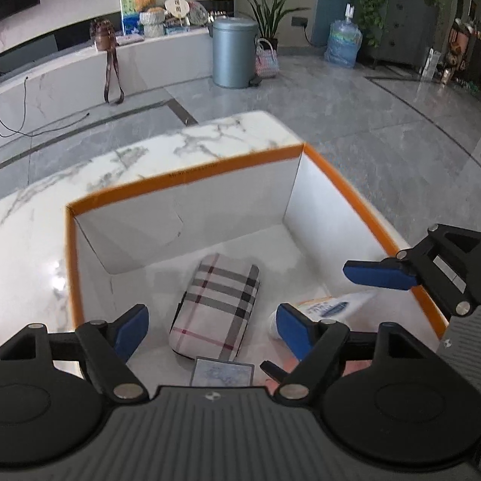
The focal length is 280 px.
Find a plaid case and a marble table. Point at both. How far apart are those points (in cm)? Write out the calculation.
Plaid case: at (219, 311), depth: about 23.8 cm
Marble table: at (3, 235), depth: about 31.8 cm
Gap in the image plane: about 30.7 cm
Depth gap = 31.8 - 23.8 = 8.0 cm
Total distance = sqrt(gap in the image plane^2 + depth gap^2) = sqrt(30.7^2 + 8.0^2) = 31.7 cm
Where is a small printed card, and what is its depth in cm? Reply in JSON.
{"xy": [222, 371], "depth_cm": 18.8}
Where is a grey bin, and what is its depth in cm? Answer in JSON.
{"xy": [233, 52], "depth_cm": 122.9}
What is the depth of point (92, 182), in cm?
37.0
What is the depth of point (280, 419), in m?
0.047
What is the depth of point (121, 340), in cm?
9.9
